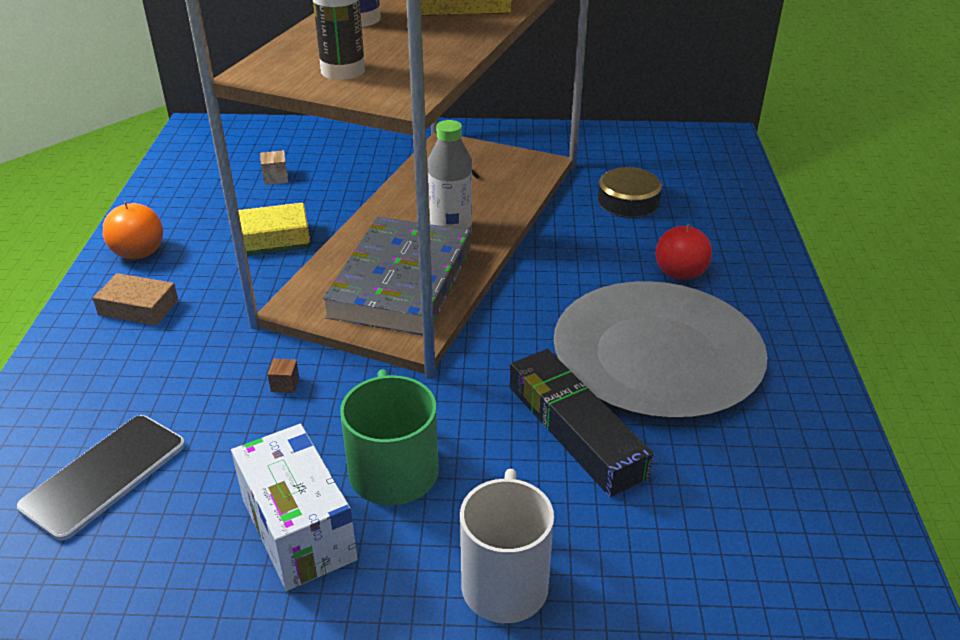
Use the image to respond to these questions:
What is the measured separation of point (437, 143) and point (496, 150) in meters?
0.27

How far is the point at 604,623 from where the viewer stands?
764 mm

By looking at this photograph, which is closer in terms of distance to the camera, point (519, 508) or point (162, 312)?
point (519, 508)

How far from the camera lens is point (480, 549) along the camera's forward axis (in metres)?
0.71

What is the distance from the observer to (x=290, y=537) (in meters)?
0.75

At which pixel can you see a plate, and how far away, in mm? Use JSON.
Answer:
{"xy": [661, 349], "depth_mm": 1032}

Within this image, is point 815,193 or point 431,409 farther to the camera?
point 815,193

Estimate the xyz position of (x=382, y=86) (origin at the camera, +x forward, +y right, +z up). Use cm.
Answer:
(87.7, -9.2, 22.1)

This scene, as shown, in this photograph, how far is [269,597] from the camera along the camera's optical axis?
0.78 metres

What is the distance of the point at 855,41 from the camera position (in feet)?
12.56

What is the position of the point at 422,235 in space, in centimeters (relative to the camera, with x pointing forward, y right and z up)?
(88.5, -5.5, 8.1)

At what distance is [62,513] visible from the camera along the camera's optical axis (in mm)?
844

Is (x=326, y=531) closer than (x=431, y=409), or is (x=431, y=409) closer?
(x=326, y=531)

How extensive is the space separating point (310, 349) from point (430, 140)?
48.7 cm

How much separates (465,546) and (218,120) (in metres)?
0.48

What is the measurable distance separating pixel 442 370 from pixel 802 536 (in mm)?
400

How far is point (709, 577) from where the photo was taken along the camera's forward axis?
79.9 centimetres

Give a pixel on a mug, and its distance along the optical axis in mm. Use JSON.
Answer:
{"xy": [506, 572], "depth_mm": 722}

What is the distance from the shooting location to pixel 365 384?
0.87 metres
